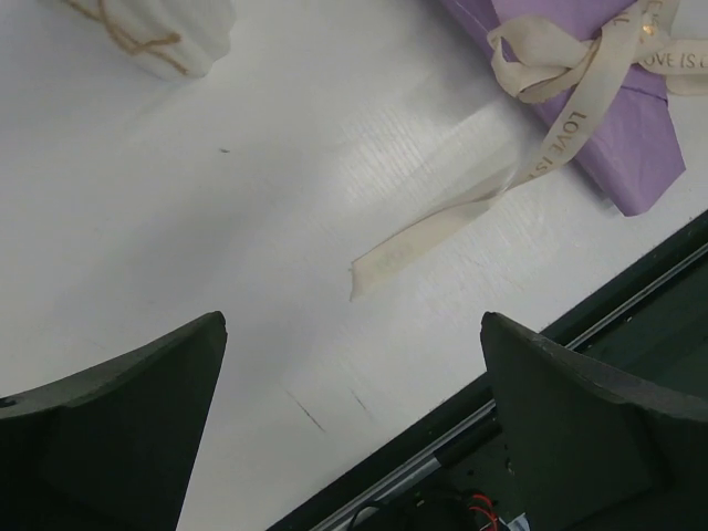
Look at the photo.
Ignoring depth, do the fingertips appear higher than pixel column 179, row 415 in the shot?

Yes.

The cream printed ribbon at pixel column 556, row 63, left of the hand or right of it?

Right.

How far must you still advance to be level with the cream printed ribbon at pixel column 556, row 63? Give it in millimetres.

185mm.

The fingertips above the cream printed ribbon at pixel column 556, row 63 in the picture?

No.

